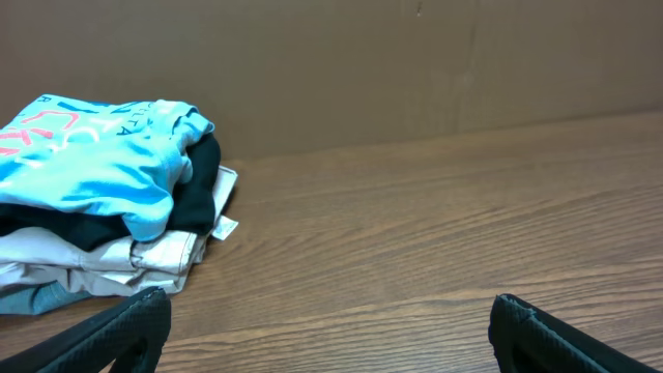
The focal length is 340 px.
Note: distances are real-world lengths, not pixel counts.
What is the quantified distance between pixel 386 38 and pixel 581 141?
392 mm

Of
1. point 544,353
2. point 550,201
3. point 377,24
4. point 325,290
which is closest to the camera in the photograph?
point 544,353

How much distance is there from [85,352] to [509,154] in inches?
24.20

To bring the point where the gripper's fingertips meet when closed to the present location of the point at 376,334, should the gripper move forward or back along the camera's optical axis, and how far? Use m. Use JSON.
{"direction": "forward", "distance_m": 0.189}

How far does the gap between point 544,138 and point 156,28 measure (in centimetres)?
67.1

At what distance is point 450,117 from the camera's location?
640 millimetres

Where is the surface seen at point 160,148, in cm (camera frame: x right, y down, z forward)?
(-17.1, -3.9, 33.3)

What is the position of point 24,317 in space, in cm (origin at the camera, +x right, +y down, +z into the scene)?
(-29.6, 12.5, 32.1)

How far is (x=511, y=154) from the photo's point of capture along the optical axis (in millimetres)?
564

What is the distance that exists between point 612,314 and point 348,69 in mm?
461

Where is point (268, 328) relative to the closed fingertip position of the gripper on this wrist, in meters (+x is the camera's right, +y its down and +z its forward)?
(-0.055, 0.091, 0.200)

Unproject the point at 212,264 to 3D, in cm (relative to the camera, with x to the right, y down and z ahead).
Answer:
(-13.2, 8.5, 37.1)

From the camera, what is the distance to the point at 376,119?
616 millimetres

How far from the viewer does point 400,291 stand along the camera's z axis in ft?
1.060

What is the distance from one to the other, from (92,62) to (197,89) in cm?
14.6

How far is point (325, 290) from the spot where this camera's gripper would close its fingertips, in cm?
24.4

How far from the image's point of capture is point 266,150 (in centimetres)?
61.3

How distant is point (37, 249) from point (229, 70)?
1.139 ft

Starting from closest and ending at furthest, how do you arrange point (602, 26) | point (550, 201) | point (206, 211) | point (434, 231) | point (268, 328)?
point (268, 328)
point (206, 211)
point (434, 231)
point (550, 201)
point (602, 26)

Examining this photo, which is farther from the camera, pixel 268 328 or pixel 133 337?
pixel 268 328

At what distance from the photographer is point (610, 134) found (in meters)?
0.616

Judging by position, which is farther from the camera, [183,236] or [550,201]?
[550,201]

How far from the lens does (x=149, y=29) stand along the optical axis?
47.6cm

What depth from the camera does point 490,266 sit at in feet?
1.127

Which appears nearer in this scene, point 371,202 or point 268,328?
point 268,328

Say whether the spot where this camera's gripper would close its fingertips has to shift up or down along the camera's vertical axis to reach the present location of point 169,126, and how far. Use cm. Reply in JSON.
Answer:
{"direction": "up", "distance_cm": 10.0}

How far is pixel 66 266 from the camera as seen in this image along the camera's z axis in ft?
0.976
